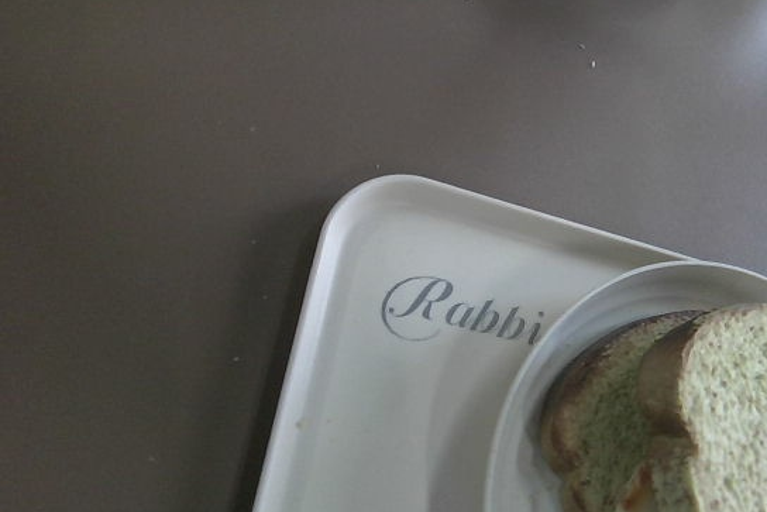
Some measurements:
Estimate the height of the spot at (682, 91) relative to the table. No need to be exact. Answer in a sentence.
Relative to the table, the height of the spot at (682, 91) is 0 in.
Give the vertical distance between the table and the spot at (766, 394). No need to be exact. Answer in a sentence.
Relative to the table, the height of the spot at (766, 394) is 3 in.
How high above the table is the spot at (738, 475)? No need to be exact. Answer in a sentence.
Relative to the table, the height of the spot at (738, 475) is 3 in.
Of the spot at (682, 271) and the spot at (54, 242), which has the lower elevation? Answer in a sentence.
The one that's lower is the spot at (54, 242).
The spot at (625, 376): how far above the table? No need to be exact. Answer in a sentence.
The spot at (625, 376) is 2 in above the table.
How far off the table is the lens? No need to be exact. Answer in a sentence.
The lens's height over the table is 10 in.
